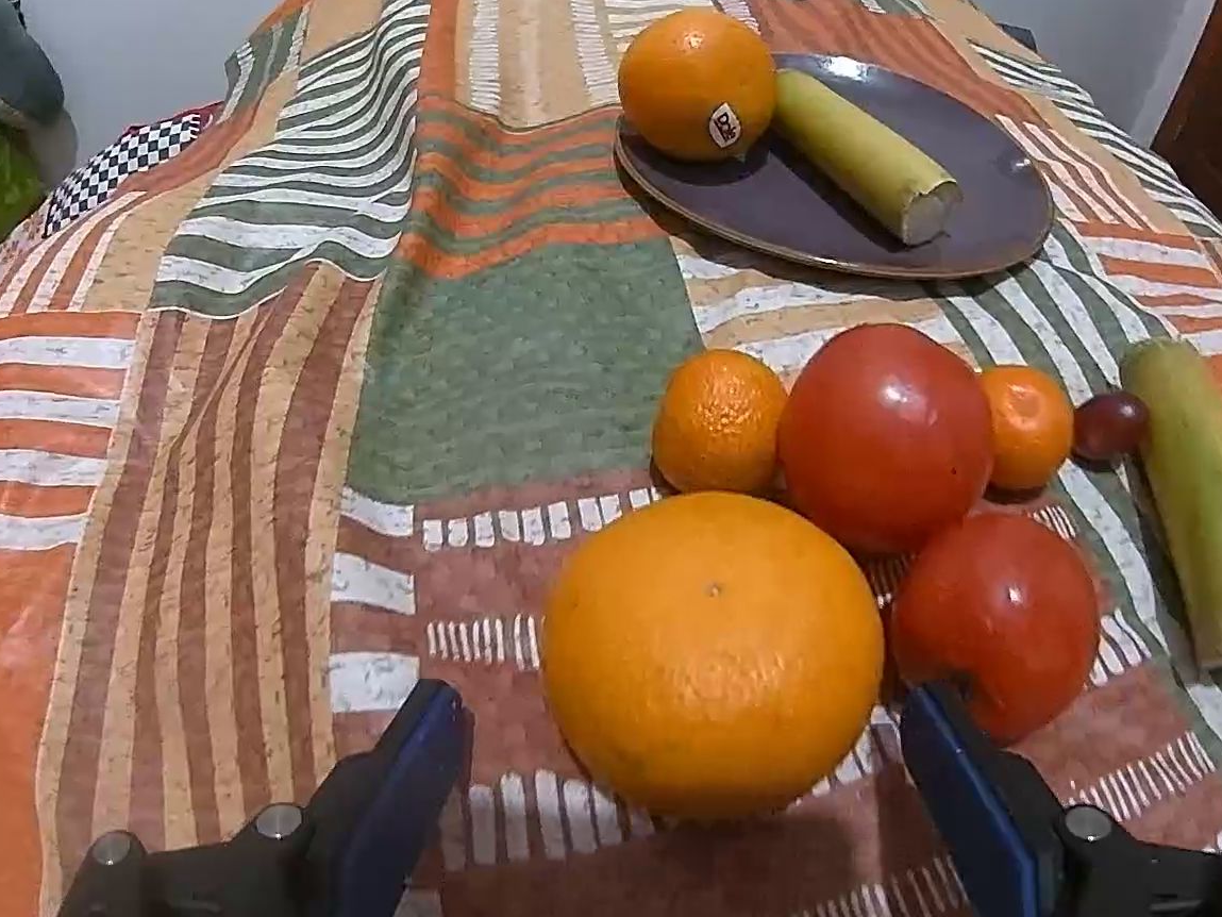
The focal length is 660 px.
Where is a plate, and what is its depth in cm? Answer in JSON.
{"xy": [775, 204], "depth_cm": 23.7}
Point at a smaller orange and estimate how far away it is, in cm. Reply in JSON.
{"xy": [1030, 405], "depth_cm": 15.3}
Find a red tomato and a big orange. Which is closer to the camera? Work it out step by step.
Red tomato: pixel (887, 420), depth ≈ 12.4 cm
Big orange: pixel (710, 636), depth ≈ 10.2 cm
Compare the depths: 10.2 < 12.4
Closer to the camera: big orange
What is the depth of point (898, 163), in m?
0.210
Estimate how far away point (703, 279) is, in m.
0.213
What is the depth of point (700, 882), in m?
0.109
